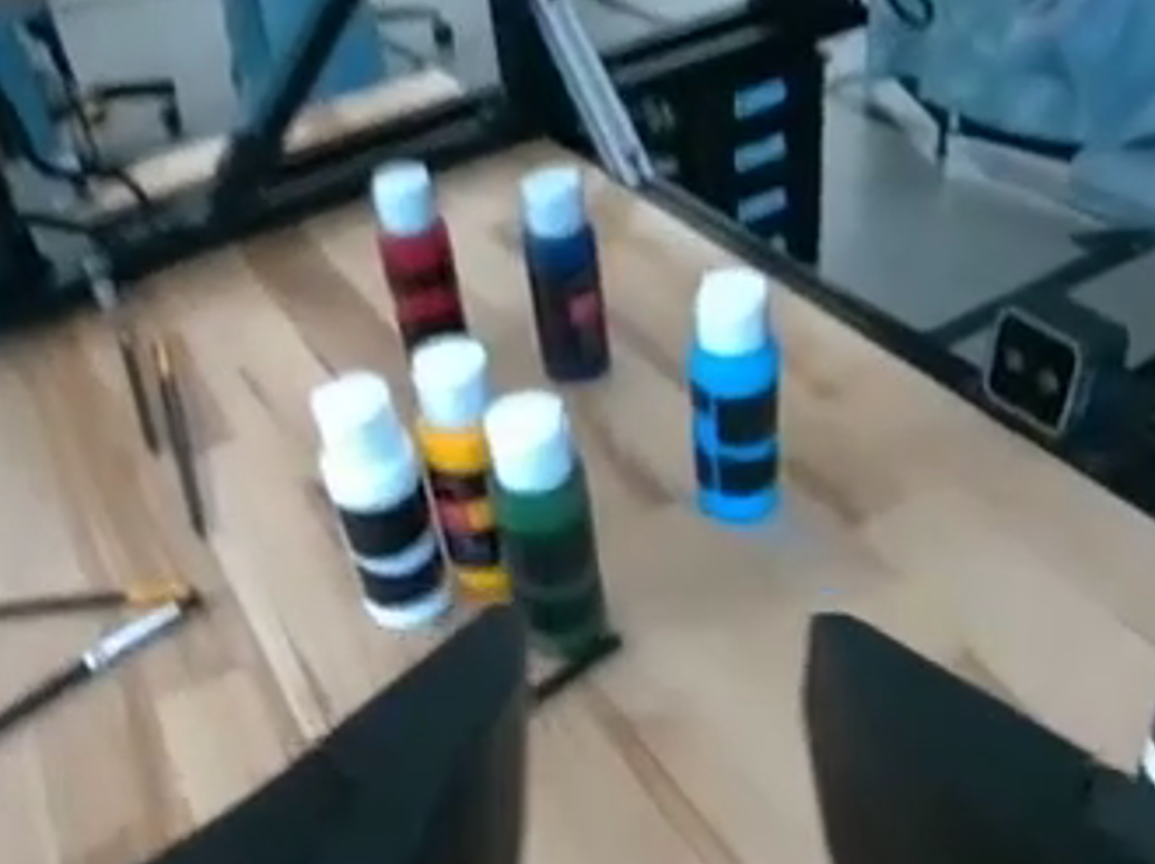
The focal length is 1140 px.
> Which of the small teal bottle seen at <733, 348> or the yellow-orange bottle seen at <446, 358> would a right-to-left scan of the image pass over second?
the yellow-orange bottle
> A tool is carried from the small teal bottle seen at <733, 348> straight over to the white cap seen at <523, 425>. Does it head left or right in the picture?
left
